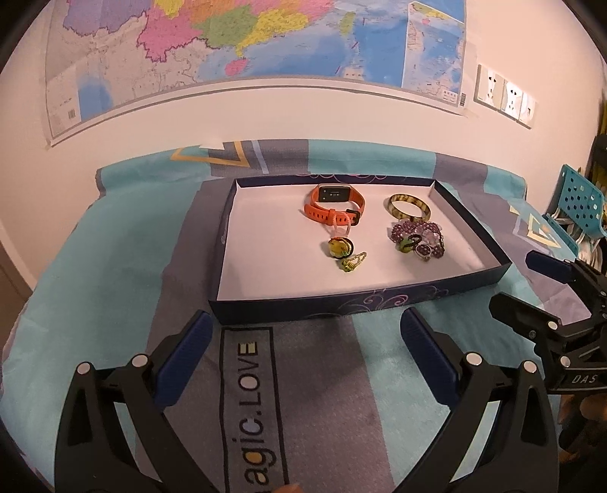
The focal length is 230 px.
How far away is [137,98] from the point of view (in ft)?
0.89

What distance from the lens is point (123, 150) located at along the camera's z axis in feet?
1.07

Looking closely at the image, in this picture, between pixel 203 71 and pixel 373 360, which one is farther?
pixel 203 71

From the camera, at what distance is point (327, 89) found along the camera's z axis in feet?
1.04

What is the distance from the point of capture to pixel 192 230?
0.810 feet

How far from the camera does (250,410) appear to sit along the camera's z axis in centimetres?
11.8

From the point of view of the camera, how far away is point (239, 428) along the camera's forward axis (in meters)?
0.11

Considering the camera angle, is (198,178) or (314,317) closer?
(314,317)

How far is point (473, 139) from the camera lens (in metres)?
0.38

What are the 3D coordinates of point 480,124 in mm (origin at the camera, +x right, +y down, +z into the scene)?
(382, -262, 351)

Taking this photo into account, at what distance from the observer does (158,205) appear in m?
0.29

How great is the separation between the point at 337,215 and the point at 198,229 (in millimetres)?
158

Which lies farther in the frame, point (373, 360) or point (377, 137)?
point (377, 137)

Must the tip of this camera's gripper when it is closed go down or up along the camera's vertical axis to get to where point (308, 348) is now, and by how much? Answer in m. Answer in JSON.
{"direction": "down", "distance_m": 0.040}

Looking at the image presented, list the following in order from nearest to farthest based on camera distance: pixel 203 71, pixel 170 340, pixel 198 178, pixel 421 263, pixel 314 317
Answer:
pixel 170 340
pixel 314 317
pixel 421 263
pixel 203 71
pixel 198 178

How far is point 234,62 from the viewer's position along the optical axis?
10.65 inches

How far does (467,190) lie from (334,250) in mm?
339

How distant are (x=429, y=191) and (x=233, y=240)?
29.8 centimetres

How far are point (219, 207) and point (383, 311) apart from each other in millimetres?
225

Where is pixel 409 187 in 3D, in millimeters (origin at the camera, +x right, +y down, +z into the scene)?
(156, -85, 319)

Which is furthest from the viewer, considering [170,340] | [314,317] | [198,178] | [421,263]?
[198,178]

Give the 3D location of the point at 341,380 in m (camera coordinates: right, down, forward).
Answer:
(0.025, 0.093, 0.138)

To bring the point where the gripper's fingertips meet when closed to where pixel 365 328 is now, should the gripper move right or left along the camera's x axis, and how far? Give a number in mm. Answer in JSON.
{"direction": "right", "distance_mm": 47}

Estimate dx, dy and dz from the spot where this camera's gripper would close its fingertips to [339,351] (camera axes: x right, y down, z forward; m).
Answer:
(0.025, 0.042, 0.025)

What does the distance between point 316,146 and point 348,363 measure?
329 mm

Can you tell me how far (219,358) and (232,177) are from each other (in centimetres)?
31.5

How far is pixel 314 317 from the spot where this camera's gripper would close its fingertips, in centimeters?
4.6
